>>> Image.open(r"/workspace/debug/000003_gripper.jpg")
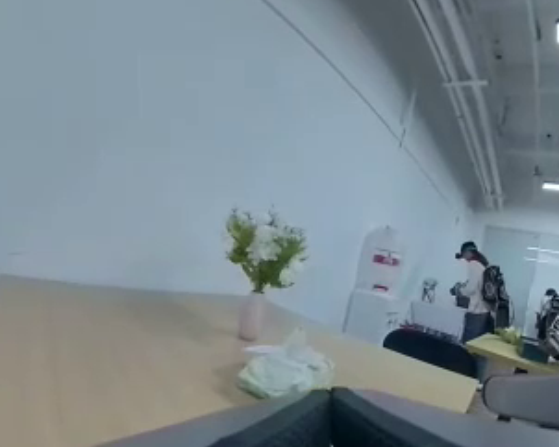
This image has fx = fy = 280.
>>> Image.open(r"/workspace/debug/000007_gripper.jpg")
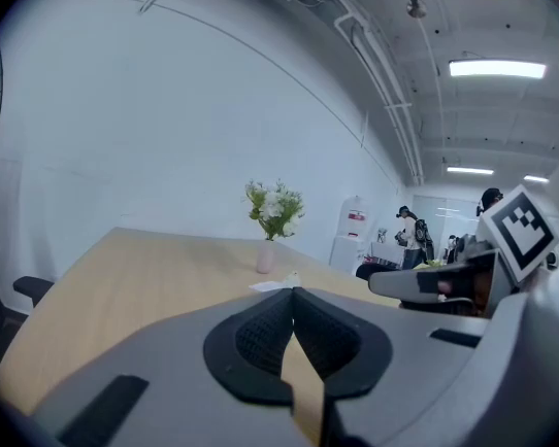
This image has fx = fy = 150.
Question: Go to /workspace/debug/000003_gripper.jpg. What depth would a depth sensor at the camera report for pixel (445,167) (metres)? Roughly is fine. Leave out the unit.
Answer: 2.9

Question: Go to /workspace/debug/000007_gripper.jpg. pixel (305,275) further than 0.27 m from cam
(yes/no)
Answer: yes

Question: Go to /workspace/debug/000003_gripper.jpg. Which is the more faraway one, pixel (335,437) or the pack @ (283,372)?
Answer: pack @ (283,372)

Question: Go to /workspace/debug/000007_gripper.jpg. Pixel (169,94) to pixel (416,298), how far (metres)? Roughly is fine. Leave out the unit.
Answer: 1.1

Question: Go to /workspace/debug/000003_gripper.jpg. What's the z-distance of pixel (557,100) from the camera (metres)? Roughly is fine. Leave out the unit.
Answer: 2.3

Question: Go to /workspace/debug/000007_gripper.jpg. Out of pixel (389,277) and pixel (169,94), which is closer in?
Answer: pixel (389,277)

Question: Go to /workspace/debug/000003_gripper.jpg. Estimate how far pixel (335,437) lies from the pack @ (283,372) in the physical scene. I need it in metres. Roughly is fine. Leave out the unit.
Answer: 0.3

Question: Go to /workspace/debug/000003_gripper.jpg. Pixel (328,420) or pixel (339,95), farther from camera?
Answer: pixel (339,95)

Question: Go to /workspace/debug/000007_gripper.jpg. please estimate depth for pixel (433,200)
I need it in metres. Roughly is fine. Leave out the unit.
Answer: 3.1

